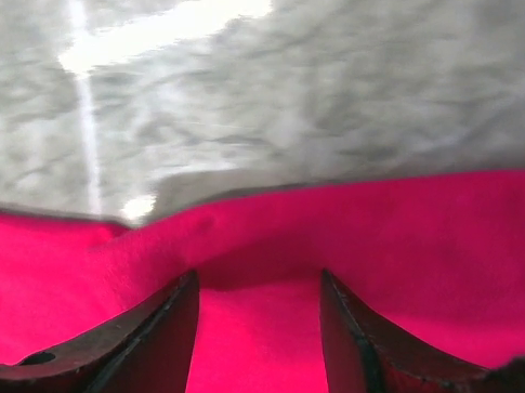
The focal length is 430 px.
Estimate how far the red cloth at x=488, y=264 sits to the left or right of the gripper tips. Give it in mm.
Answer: Right 72 mm
